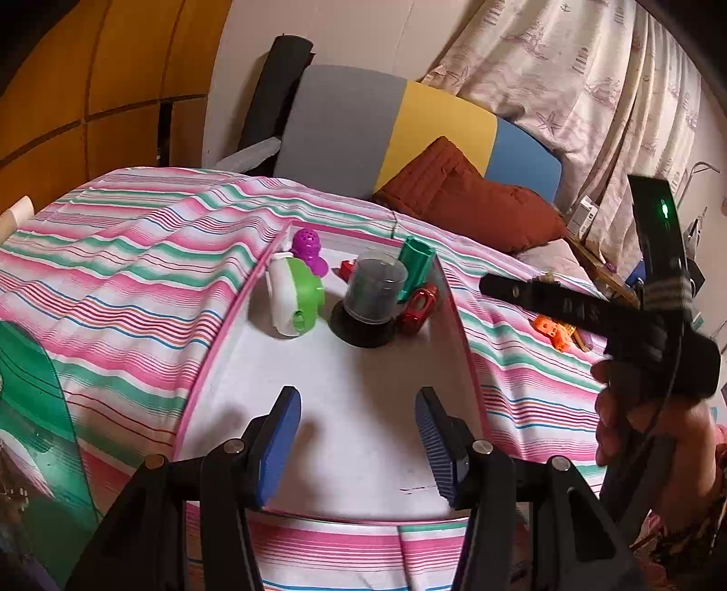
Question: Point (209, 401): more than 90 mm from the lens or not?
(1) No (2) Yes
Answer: 2

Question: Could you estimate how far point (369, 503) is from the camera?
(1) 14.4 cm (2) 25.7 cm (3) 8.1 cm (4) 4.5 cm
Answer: 1

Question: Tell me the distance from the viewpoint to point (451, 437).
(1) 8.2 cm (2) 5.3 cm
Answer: 1

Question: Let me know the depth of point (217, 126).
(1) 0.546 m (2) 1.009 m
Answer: 2

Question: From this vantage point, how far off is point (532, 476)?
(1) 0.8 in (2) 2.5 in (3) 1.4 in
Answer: 2

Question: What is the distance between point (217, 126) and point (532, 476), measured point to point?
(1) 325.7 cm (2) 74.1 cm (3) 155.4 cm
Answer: 3

